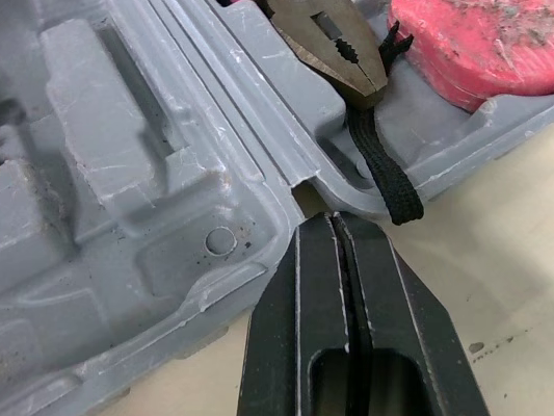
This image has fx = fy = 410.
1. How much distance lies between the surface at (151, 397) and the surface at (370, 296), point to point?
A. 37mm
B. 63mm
B
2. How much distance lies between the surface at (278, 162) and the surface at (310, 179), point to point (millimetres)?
9mm
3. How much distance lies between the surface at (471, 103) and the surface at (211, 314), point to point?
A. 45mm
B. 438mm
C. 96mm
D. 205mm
C
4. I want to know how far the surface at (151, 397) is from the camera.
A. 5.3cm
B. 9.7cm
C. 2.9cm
B
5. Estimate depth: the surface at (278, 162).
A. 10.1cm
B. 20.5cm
A
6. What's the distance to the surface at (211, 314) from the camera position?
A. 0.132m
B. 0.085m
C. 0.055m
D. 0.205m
B
